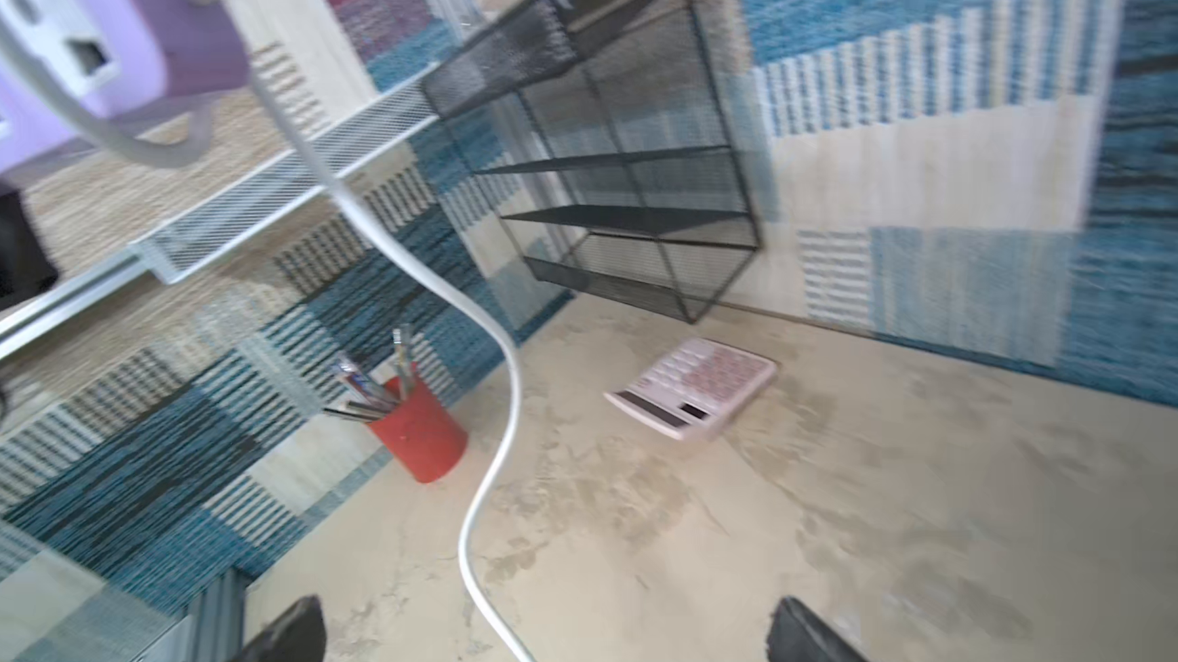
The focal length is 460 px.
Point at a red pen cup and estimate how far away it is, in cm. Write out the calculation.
Location: (418, 429)
Edge pixels: (397, 406), (452, 467)
Apparent size = √((452 - 397)² + (467 - 406)²) = 82 px
Real size ≈ 11.1 cm
Distance = focal length × real size / apparent size = 460 × 11.1 / 82 = 62.3 cm
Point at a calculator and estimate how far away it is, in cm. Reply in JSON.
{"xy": [703, 381], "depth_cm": 48.9}
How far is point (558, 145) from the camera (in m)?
0.681
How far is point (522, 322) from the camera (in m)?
0.862
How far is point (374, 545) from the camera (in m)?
0.589
